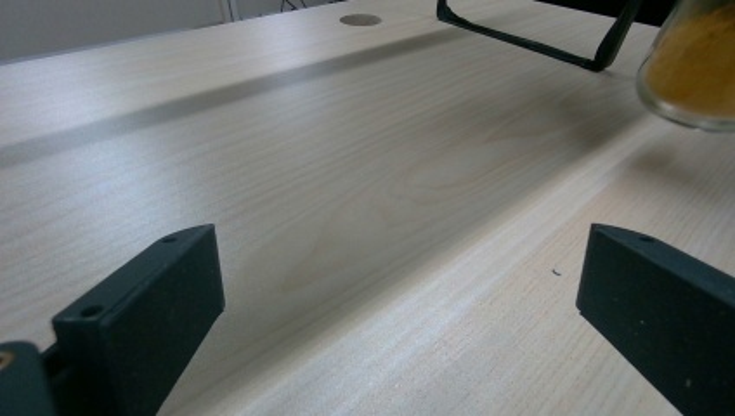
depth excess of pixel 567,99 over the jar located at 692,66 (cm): 12
